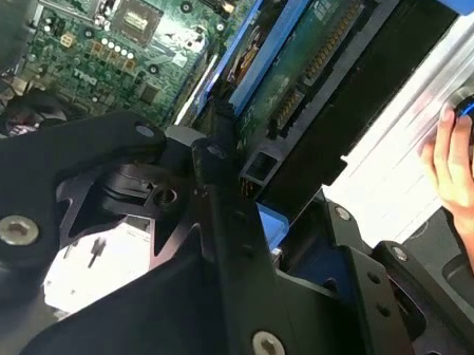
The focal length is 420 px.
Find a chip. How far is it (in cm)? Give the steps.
Position in the image: (137, 18)
Opposite edges: (117, 9), (155, 29)
Apparent size = √((155 - 117)² + (29 - 9)²) = 43 px
Physical size ≈ 4.2 cm
Distance = focal length · physical size / apparent size = 420 · 4.2 / 43 = 41.0 cm
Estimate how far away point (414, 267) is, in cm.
11.3
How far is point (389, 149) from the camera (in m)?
0.517
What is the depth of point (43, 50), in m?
0.441
